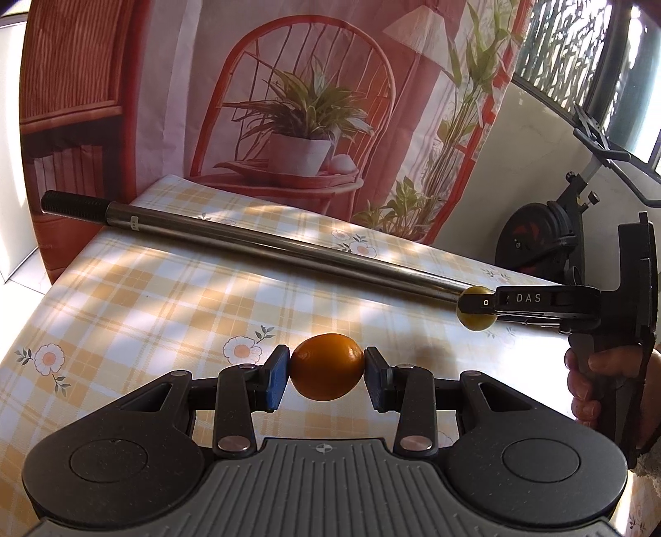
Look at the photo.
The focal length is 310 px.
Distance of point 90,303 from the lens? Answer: I'd estimate 22.1 cm.
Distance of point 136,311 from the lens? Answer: I'd estimate 23.4 cm.
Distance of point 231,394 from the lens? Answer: I'd estimate 8.2 cm.
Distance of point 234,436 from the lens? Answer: I'd estimate 6.3 cm.
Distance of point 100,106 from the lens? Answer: I'd estimate 31.5 cm.
